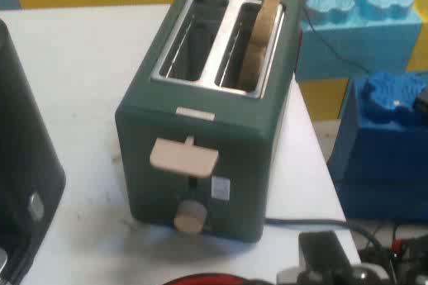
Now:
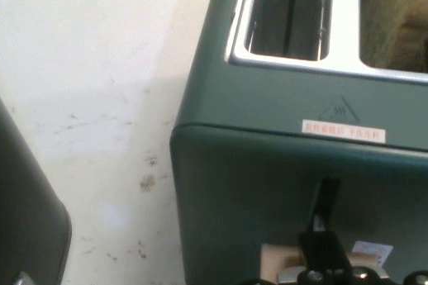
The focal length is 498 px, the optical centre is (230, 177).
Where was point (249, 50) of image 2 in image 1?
[164, 76]
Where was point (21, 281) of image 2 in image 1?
[33, 195]
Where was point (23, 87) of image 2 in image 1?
[43, 94]
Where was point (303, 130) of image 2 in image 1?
[176, 112]
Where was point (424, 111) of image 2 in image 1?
[236, 108]
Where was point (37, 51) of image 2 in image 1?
[55, 72]
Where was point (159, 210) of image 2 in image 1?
[122, 175]
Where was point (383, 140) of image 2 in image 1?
[212, 119]
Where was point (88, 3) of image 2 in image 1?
[93, 42]
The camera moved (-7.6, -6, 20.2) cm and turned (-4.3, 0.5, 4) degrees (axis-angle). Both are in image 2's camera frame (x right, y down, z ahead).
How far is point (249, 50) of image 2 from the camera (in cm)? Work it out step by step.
In image 1: (164, 76)
Lens distortion: small
Corrected for the turn = (164, 76) rotated by (4.3, -0.5, -4) degrees = (150, 41)
Parallax in x = 150 - 249 = -99 px
Pixels from centre = 150 - 230 = -80 px
Depth = (focal length * move right - pixels from centre * move ahead) / parallax = (498 * (-7.6) - (-80) * 20.2) / (-99) = (-3784.8 - (-1616)) / (-99) = -2168.8 / (-99) = 21.9 cm
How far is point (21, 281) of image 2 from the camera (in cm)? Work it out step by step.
In image 1: (33, 195)
Lens distortion: small
Corrected for the turn = (33, 195) rotated by (4.3, -0.5, -4) degrees = (29, 172)
Parallax in y = 172 - 281 = -109 px
Pixels from centre = 172 - 177 = -5 px
Depth = (focal length * move down - pixels from centre * move ahead) / parallax = (498 * (-6) - (-5) * 20.2) / (-109) = (-2988 - (-101)) / (-109) = -2887 / (-109) = 26.5 cm
